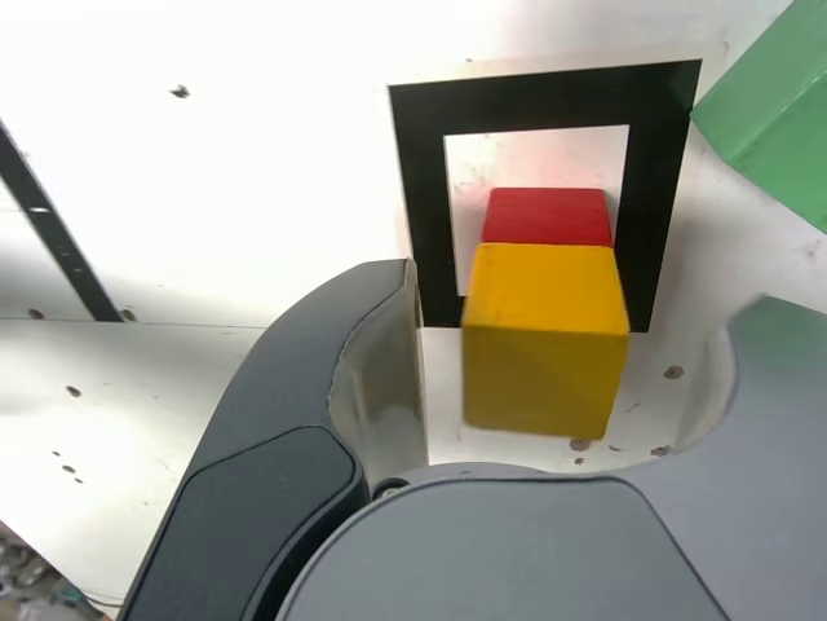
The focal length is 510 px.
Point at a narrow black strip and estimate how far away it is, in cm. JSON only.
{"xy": [45, 225], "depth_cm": 24.4}
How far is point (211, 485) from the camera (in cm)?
6.9
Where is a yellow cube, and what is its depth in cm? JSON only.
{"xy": [542, 335], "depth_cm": 12.2}
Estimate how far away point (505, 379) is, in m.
0.131
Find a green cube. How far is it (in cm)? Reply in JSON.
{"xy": [768, 117], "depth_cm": 12.1}
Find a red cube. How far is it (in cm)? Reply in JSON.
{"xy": [547, 215], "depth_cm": 16.7}
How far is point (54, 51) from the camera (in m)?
0.188
